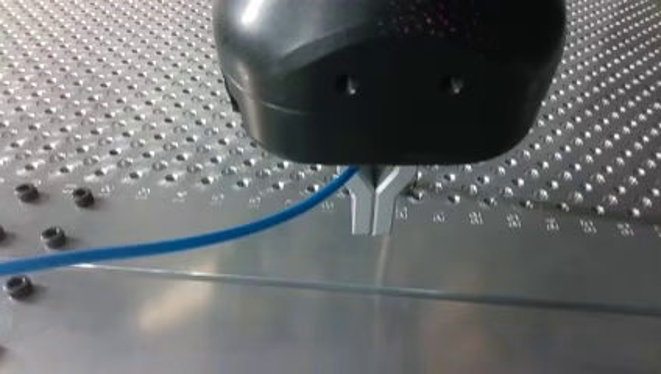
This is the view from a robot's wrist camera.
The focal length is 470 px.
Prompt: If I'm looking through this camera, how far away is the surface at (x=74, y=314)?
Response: Looks like 19.7 cm.

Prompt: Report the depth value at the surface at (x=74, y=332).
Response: I'd say 19.0 cm.

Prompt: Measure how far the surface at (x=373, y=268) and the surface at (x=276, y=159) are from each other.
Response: approx 10.0 cm

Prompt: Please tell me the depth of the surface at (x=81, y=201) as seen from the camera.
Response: I'd say 24.5 cm.

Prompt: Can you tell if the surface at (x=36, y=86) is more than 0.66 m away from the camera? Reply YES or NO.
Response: NO

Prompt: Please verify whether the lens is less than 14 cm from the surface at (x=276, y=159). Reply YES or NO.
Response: NO

